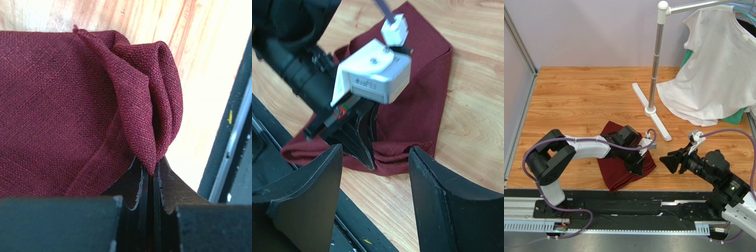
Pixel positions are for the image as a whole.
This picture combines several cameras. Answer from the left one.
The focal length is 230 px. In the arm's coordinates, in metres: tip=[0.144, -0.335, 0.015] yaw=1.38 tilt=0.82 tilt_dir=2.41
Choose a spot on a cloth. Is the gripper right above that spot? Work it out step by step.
Cloth: pixel (4, 105)
Going straight down, the gripper lands at: (147, 154)
Gap right in the picture ≈ -0.078 m
Gap up in the picture ≈ 0.036 m
Picture right, in the arm's axes = (cos(yaw), sin(yaw)) = (cos(1.38), sin(1.38)) = (0.190, 0.982)
Picture up, in the arm's axes = (-sin(yaw), cos(yaw)) = (-0.982, 0.190)
Move = gap right × picture right + gap up × picture up = -0.078 × (0.190, 0.982) + 0.036 × (-0.982, 0.190) = (-0.050, -0.070) m
Goal = tip + move = (0.144, -0.335) + (-0.050, -0.070) = (0.094, -0.405) m
Distance to move = √((-0.050)² + (-0.070)²) = 0.086 m
Lined up (within 0.02 m)? 0.086 ≥ 0.02, so no
